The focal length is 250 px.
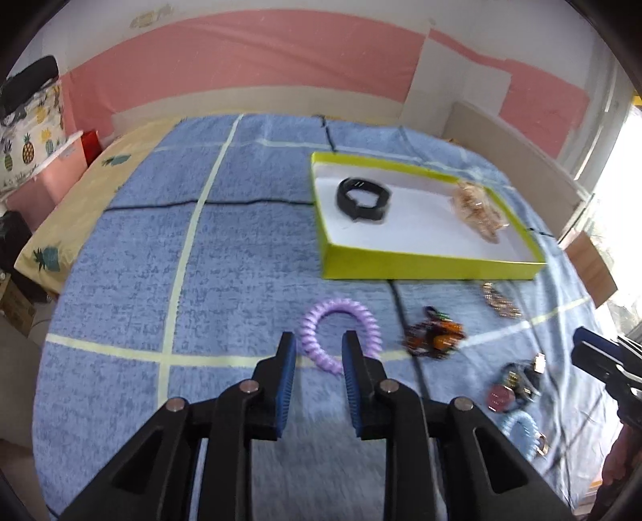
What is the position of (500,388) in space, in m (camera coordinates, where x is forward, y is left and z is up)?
(0.130, -0.134, -0.083)

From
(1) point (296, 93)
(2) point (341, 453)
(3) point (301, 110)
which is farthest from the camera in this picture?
(3) point (301, 110)

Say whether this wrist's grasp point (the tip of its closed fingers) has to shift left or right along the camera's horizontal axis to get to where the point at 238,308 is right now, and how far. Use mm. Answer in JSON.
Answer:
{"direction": "left", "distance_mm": 52}

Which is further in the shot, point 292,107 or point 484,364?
point 292,107

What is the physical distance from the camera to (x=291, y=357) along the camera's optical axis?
103mm

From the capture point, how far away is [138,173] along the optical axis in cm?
24.5

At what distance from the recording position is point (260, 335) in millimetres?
147

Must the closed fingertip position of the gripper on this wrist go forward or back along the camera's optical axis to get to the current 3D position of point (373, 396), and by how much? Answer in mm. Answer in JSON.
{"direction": "back", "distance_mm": 57}

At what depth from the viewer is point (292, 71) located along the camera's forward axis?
917mm

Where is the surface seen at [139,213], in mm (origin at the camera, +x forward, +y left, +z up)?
(199, 184, 64)

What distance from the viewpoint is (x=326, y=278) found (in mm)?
180

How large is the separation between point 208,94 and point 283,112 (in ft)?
1.394

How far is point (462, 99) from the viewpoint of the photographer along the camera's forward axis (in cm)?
97.3

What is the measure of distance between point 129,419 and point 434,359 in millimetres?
203

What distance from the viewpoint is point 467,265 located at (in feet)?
0.597

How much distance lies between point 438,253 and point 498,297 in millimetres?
78

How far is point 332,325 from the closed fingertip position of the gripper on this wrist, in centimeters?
3.0

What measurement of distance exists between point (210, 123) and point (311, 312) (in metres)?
0.410

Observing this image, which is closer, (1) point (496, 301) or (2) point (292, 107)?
(1) point (496, 301)

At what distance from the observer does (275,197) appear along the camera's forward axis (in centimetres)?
23.5

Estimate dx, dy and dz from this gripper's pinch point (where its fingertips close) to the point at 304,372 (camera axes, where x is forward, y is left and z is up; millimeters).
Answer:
(5, 7, -22)

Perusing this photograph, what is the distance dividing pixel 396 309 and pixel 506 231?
0.809ft

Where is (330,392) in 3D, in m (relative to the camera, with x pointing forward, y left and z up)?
(0.130, -0.007, -0.068)

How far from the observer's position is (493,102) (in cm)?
78.3

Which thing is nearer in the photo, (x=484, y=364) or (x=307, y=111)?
(x=484, y=364)

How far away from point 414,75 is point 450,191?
47.54 inches

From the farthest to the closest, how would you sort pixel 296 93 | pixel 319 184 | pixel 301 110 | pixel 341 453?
pixel 301 110 → pixel 296 93 → pixel 319 184 → pixel 341 453
